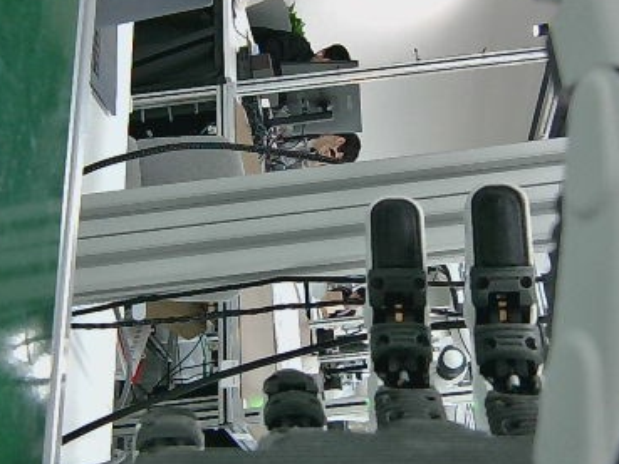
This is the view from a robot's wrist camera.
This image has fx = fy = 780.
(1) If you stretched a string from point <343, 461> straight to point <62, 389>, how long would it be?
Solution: 20.3 cm
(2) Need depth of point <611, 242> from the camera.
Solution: 8.8 cm
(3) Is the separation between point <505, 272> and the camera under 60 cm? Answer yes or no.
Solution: yes
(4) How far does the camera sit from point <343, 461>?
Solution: 11.3 cm
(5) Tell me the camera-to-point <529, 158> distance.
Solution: 43.5 cm
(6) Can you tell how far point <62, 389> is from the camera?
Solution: 29.0 cm
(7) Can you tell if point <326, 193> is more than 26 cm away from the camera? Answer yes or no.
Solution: yes
